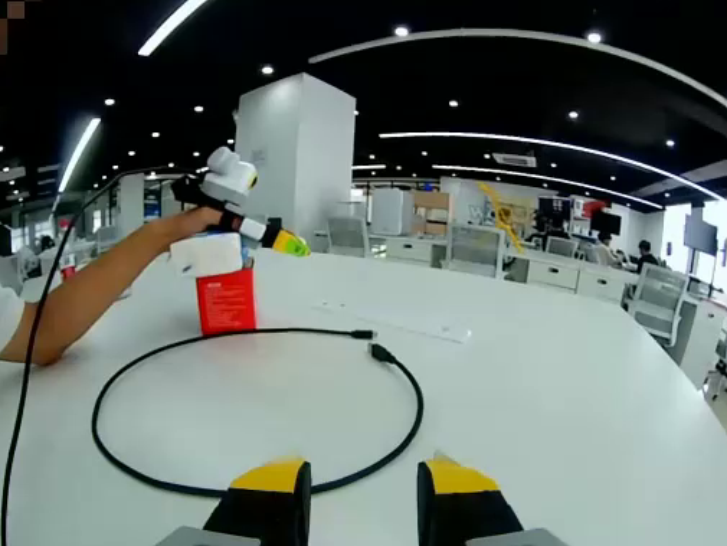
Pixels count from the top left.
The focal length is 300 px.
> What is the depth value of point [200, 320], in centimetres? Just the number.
39.0
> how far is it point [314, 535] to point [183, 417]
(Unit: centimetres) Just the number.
16.2
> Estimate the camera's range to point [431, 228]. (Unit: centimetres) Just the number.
314.3
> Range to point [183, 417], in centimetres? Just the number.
21.2
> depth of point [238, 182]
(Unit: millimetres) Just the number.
401
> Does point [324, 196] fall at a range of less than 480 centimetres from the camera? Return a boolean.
true
